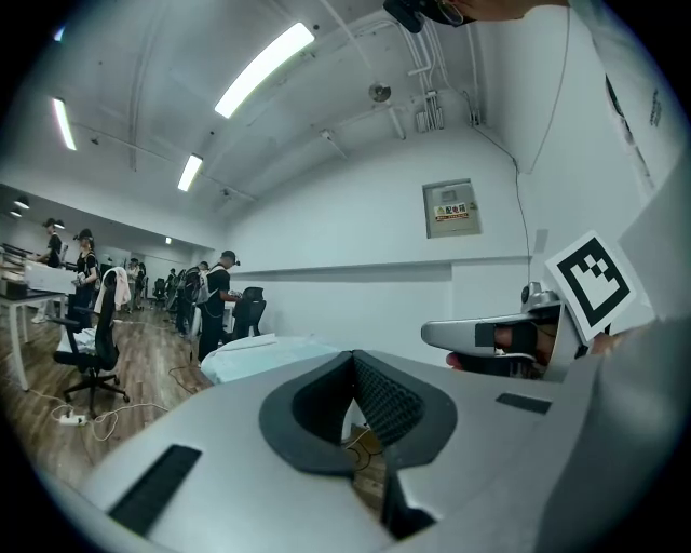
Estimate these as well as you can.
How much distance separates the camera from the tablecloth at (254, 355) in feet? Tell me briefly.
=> The tablecloth at (254, 355) lies at roughly 2.8 feet from the camera.
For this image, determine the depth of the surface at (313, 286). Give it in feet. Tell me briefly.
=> The range from the camera to the surface at (313, 286) is 6.8 feet.
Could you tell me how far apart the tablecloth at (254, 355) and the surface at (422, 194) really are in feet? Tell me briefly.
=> The tablecloth at (254, 355) and the surface at (422, 194) are 6.2 feet apart.
